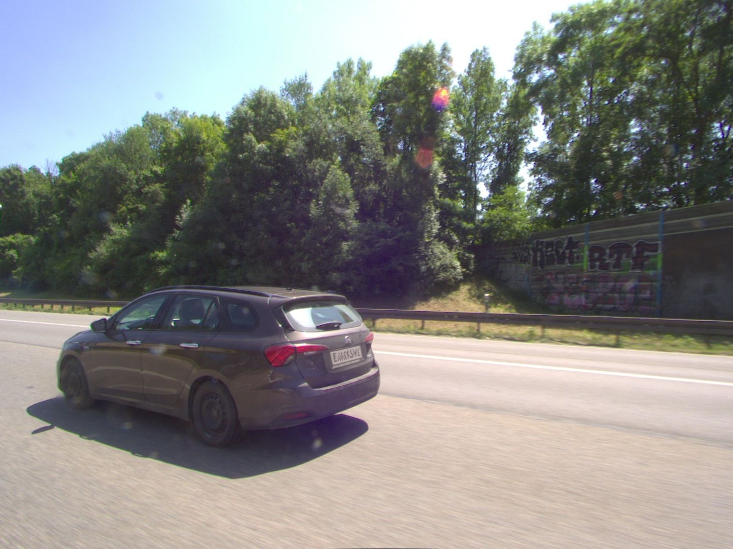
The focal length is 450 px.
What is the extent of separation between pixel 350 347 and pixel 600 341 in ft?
34.9

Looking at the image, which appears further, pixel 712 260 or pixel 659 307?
pixel 659 307

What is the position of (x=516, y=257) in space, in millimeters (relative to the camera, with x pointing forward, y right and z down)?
(27299, 9253, -980)

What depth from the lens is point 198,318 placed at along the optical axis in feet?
17.1

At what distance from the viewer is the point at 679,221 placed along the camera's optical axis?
17.9 m

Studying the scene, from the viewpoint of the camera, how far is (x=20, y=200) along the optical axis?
63545 millimetres

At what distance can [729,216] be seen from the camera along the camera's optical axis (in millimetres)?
16178

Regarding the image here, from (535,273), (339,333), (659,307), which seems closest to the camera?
(339,333)

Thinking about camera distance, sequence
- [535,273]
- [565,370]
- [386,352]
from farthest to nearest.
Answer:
[535,273]
[565,370]
[386,352]

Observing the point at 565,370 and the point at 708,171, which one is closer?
the point at 565,370

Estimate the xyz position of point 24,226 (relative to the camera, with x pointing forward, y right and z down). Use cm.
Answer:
(6642, -4870, -657)

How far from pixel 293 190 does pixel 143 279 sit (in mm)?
15145

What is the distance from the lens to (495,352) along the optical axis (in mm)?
10587

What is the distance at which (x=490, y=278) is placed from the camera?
29241 mm

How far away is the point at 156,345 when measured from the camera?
474 centimetres

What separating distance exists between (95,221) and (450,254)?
115 feet

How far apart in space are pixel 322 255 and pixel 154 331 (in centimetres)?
2261

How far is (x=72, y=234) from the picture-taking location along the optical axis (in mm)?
51609

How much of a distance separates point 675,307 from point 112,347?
65.2 ft

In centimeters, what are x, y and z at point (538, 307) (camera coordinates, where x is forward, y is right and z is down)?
(2477, 963, 176)

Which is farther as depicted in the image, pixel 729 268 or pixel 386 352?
pixel 729 268

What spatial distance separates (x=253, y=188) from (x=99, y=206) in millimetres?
22964

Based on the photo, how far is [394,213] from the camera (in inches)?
1178
